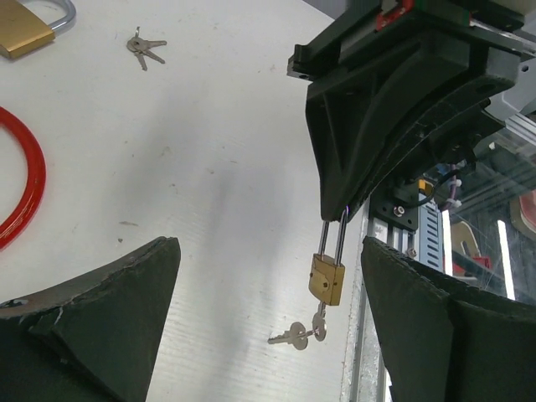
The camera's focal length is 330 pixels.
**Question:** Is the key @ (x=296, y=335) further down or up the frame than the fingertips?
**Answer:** down

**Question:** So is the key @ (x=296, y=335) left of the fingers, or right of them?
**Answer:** right

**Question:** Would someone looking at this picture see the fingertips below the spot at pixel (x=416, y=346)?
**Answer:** no

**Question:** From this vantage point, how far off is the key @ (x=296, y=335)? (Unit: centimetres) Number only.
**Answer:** 23.8

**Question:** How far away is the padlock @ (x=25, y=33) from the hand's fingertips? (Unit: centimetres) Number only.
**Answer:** 33.6

